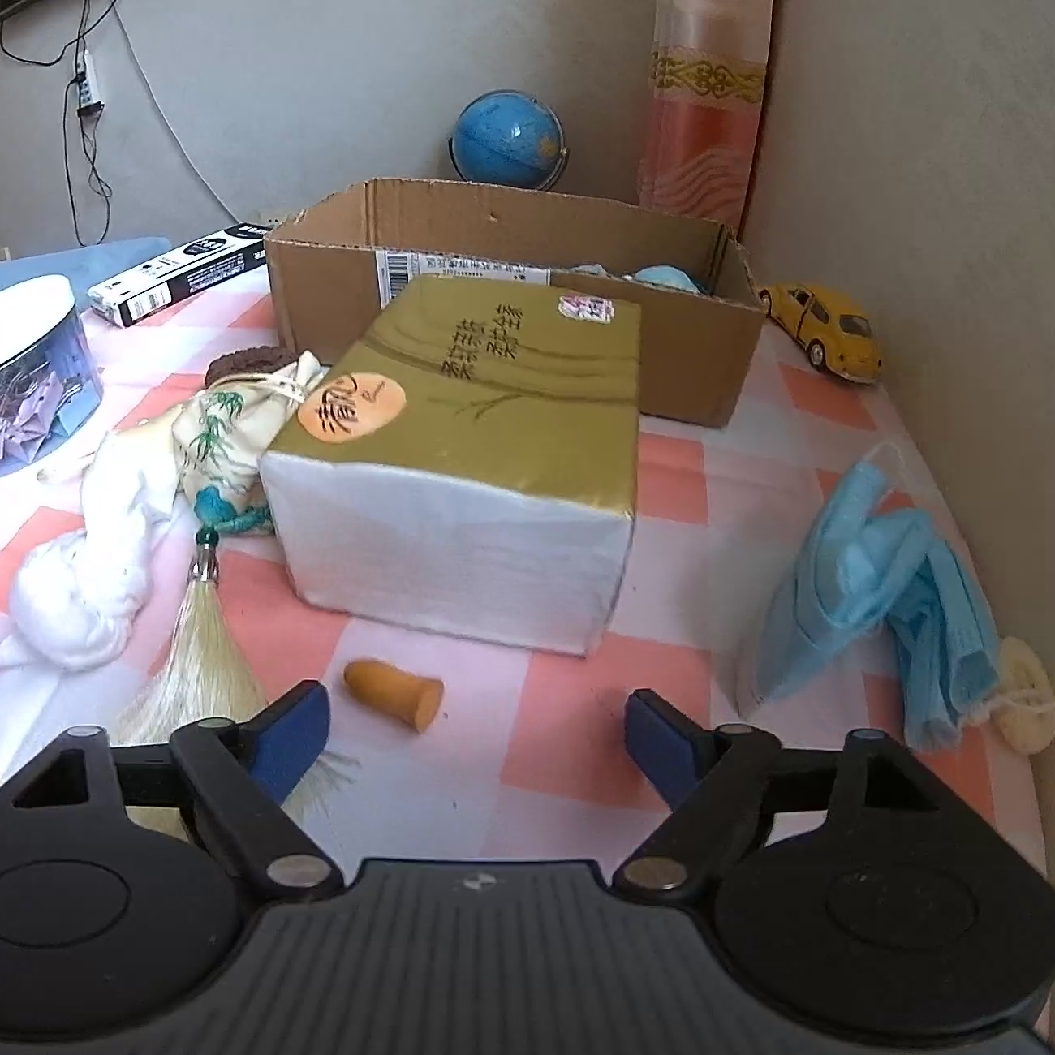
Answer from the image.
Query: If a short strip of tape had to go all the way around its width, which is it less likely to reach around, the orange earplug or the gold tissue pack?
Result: the gold tissue pack
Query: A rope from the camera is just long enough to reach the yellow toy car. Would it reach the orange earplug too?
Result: yes
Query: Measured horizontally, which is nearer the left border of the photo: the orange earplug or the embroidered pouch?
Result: the embroidered pouch
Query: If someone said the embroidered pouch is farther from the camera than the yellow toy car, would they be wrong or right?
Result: wrong
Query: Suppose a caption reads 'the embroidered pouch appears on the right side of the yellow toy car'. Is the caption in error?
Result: yes
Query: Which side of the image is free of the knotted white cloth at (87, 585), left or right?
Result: right
